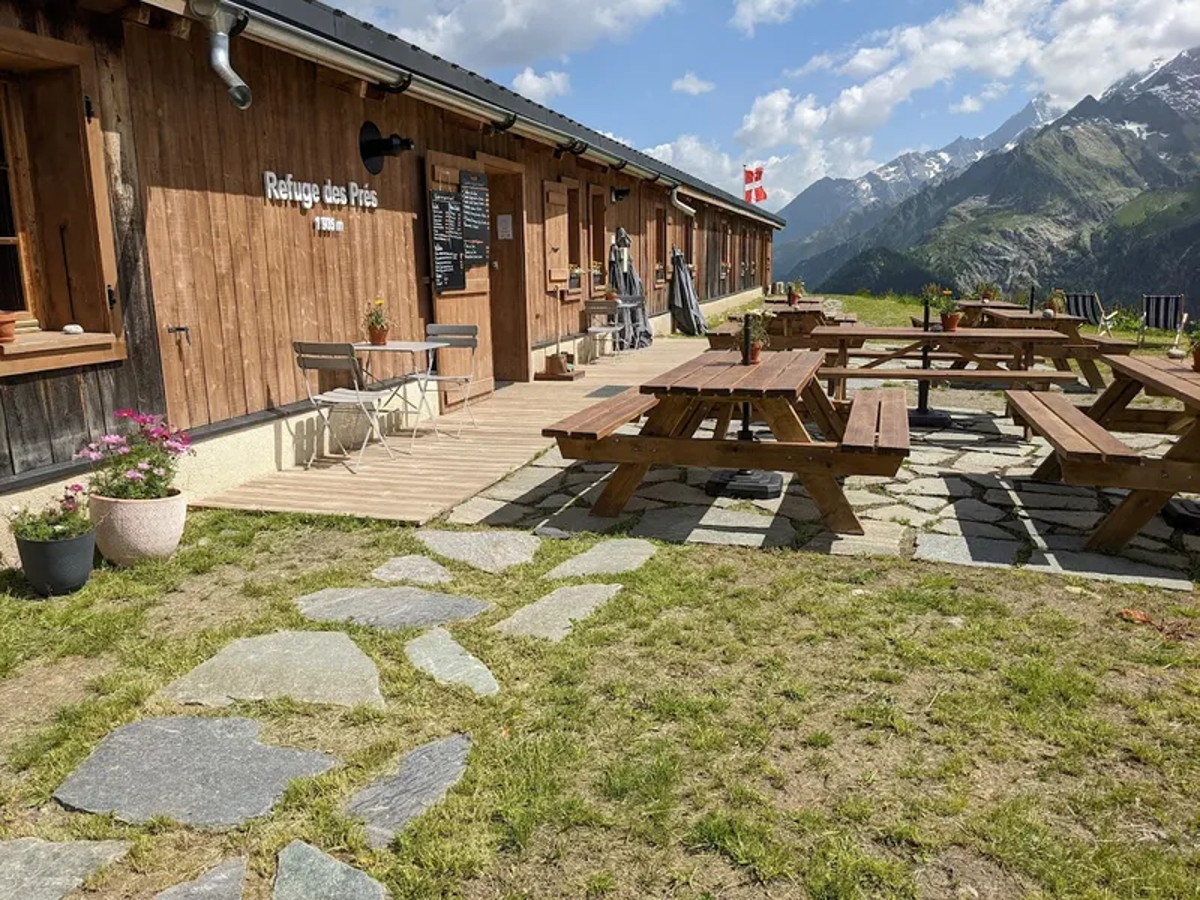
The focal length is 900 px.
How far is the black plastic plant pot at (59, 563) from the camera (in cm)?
368.0
